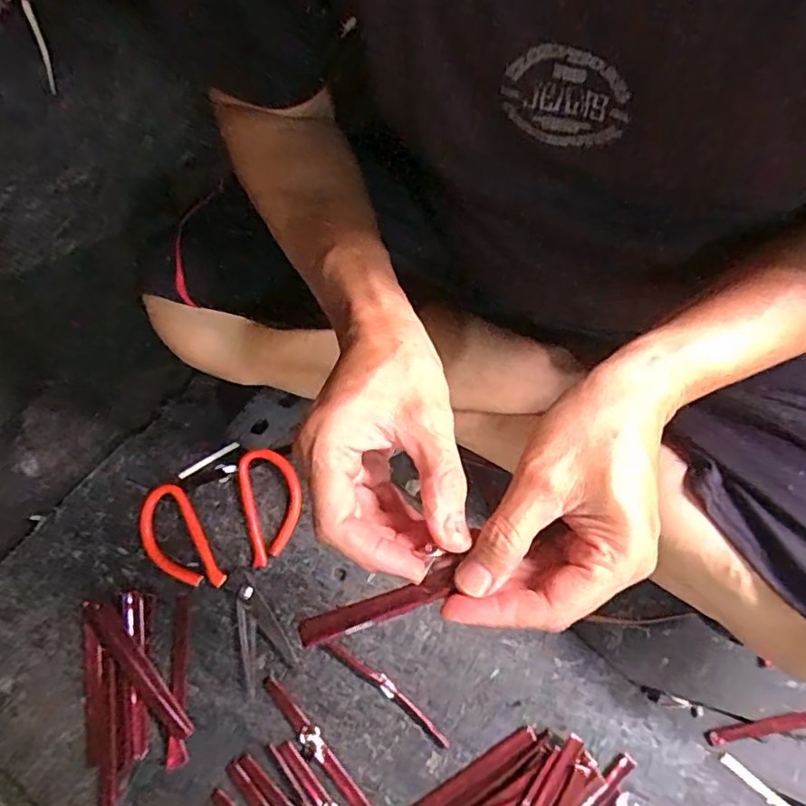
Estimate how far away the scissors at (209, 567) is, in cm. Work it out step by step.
Opposite edges: (250, 450), (250, 697)
Actual size across the view: about 23.4 cm
Size in the image = 697 - 450 = 247 px
Focal length: about 590 px
Depth = focal length * actual size / size in the image = 590 * 23.4 / 247 = 55.9 cm
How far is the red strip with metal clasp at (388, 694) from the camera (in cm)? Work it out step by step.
Opposite edges: (329, 642), (449, 744)
Actual size across the view: about 14.4 cm
Size in the image = sqrt((449 - 329)^2 + (744 - 642)^2) = 157 px
Depth = focal length * actual size / size in the image = 590 * 14.4 / 157 = 54.1 cm
